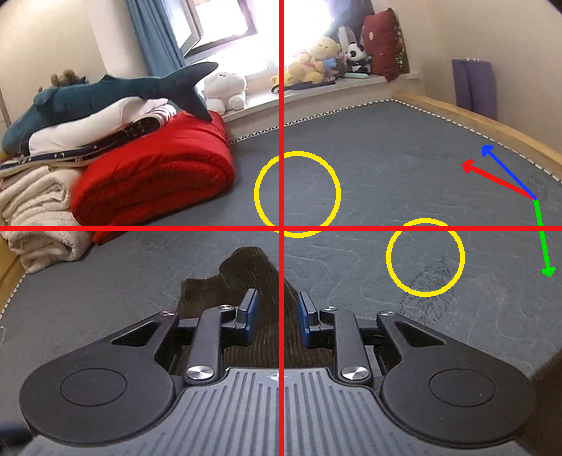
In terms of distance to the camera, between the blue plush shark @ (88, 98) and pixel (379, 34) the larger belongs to pixel (379, 34).
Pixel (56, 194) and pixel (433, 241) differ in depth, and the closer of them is pixel (433, 241).
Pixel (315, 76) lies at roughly 46 inches from the camera.
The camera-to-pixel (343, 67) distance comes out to 46 inches.
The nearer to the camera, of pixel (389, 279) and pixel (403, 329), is pixel (403, 329).
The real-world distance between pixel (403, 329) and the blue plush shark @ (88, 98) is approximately 46 inches.
